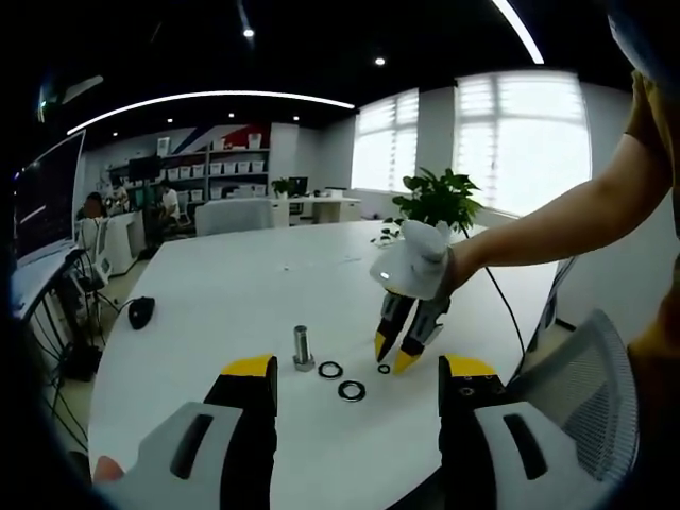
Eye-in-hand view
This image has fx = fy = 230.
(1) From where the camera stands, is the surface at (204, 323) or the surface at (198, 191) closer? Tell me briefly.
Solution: The surface at (204, 323), by the look of it.
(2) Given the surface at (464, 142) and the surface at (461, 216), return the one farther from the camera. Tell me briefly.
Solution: the surface at (464, 142)
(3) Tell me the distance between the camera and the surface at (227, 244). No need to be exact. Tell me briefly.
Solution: Approximately 849mm.
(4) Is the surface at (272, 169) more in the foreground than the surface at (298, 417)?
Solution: Nope.
